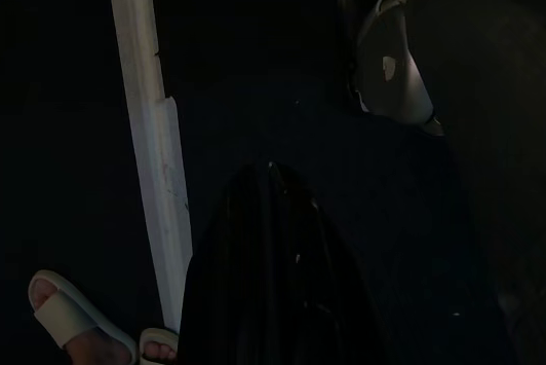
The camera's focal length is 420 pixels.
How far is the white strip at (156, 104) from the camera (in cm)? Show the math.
True size ≈ 7.4 cm
Endpoints: (128, 109), (173, 102)
Size in pixels = √((173 − 128)² + (109 − 102)²) = 46 px
Distance = focal length × true size / size in pixels = 420 × 7.4 / 46 = 67.6 cm
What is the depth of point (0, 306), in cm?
86.4
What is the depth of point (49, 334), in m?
0.871
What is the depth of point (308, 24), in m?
0.567
